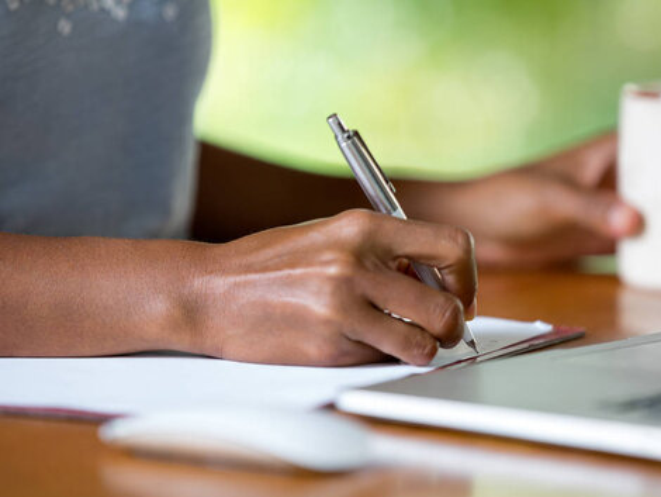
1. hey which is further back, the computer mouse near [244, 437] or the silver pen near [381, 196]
The silver pen, I'd say.
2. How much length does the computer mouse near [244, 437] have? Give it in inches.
Approximately 3.6 in.
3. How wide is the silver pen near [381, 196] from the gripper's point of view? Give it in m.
I'd estimate 0.011 m.
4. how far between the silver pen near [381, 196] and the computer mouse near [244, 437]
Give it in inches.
They're about 9.1 in apart.
